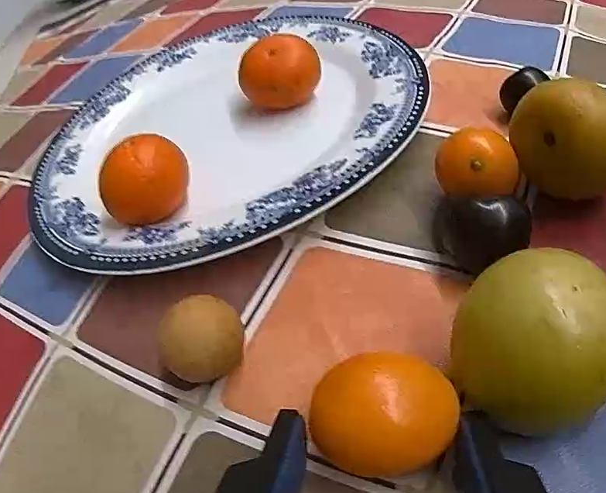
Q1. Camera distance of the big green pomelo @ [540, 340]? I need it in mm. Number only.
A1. 91

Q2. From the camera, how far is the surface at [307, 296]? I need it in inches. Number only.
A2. 6.4

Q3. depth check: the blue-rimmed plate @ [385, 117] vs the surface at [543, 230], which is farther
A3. blue-rimmed plate @ [385, 117]

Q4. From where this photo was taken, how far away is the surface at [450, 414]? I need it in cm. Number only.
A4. 10.6

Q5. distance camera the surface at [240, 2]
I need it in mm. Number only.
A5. 390

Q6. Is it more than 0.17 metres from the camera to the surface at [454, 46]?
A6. Yes.

